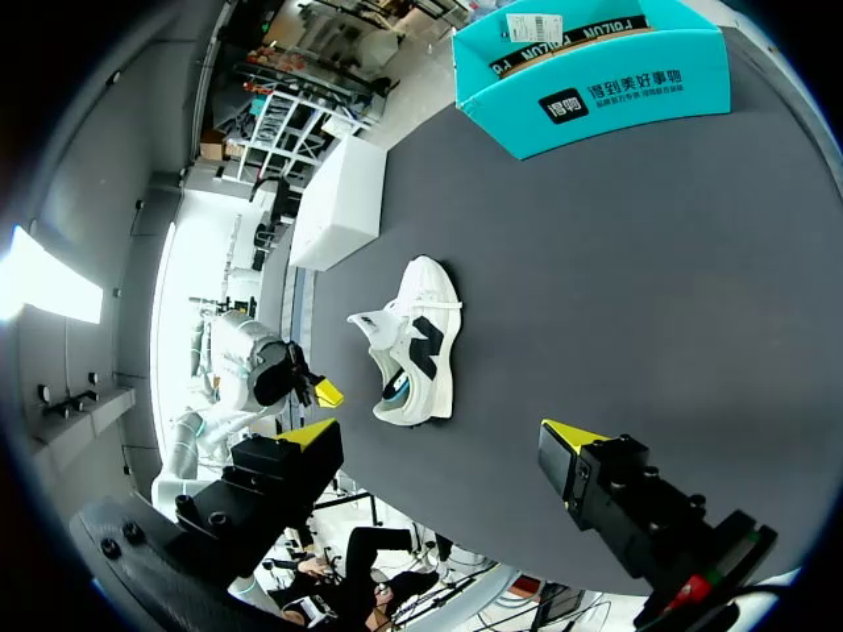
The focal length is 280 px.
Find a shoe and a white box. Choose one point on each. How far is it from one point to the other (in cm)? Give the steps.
Shoe: at (411, 335), depth ≈ 42.5 cm
White box: at (337, 220), depth ≈ 59.1 cm
Offset across the image ≈ 32.9 cm
Depth offset = 59.1 - 42.5 = 16.6 cm
Total distance = √(offset across the image² + depth offset²) = √(32.9² + 16.6²) = 36.9 cm
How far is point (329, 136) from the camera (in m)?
3.45
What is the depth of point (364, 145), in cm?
65.5
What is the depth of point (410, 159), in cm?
62.5
